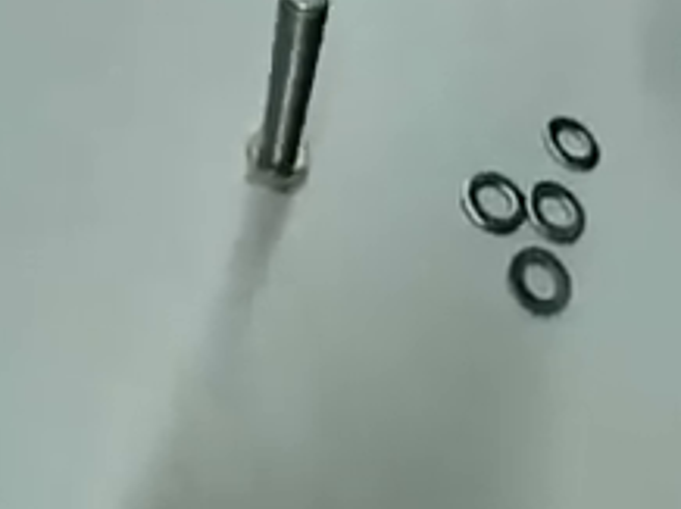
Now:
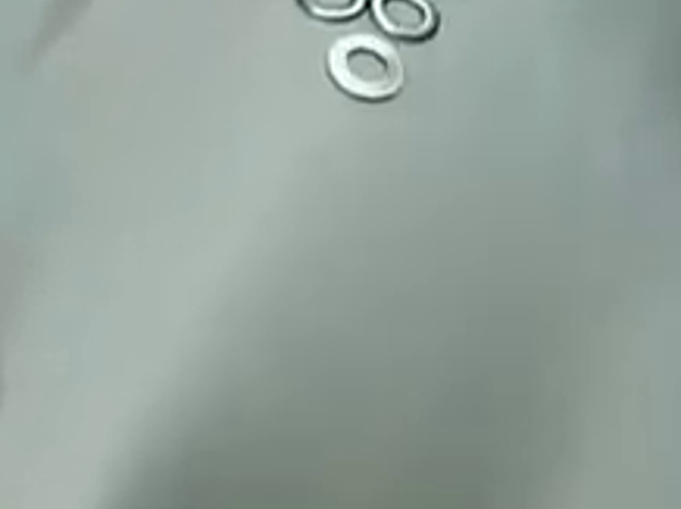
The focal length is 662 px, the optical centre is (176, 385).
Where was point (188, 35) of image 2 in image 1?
[386, 266]
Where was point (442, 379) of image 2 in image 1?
out of view
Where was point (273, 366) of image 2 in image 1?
out of view
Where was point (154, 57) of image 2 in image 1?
[362, 295]
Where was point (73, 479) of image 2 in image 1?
out of view
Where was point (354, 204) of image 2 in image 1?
[554, 421]
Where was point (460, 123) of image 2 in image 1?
[616, 318]
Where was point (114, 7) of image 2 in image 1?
[307, 238]
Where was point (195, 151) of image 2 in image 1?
[421, 394]
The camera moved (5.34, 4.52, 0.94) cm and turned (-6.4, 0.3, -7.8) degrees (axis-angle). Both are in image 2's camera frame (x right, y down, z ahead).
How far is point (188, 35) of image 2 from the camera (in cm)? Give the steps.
Match in image 1: (386, 266)
Lens distortion: too large to triangulate
Estimated depth ≈ 14.5 cm
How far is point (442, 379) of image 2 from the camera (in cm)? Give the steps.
Match in image 1: out of view, so can't triangulate
Estimated depth ≈ 13.2 cm
